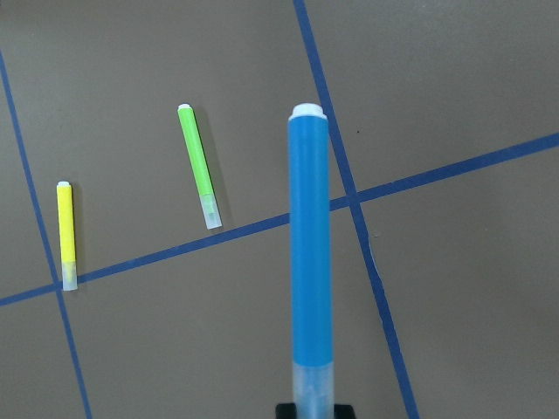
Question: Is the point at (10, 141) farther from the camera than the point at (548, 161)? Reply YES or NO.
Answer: YES

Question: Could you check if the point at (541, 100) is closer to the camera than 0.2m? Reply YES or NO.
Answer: NO

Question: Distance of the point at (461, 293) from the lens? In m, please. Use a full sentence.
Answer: The point at (461, 293) is at a depth of 0.339m.

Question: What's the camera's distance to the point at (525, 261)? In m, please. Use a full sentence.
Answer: Measured from the camera, the point at (525, 261) is 0.321m away.

